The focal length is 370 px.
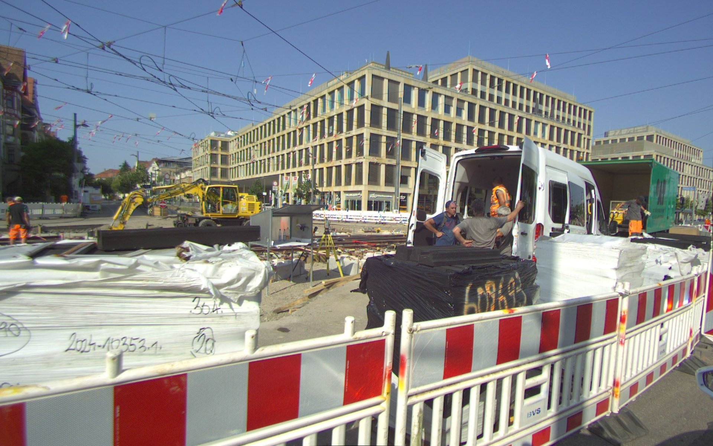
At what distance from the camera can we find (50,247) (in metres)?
11.3

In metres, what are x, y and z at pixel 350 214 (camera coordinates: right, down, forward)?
(-0.82, -1.07, 35.45)

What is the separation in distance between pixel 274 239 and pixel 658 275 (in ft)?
25.5

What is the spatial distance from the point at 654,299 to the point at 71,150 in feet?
209

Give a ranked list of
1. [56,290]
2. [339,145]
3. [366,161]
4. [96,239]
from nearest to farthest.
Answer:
[56,290] < [96,239] < [366,161] < [339,145]

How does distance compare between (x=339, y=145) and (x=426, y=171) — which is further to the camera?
(x=339, y=145)

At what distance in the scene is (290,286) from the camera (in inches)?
365

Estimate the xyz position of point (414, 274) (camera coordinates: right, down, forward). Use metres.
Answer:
(0.33, 0.28, 2.20)

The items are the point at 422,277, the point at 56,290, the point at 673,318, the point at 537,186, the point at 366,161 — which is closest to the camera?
the point at 422,277

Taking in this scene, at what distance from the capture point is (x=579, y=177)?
774 centimetres

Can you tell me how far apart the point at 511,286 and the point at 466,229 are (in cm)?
281

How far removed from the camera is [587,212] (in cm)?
851

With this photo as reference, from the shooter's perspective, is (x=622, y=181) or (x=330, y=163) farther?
(x=330, y=163)

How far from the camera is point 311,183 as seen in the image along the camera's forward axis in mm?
50737

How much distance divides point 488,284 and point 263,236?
6875mm

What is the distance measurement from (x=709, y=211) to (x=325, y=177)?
4549 cm

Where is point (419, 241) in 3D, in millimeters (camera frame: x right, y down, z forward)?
(1133, 284, 6838)

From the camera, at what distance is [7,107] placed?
49.6m

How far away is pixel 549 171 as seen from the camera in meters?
6.47

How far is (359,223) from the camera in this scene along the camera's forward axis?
1352 inches

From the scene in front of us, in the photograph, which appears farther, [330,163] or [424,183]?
[330,163]

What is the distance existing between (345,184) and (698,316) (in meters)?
48.5

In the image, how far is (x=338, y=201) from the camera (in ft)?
178
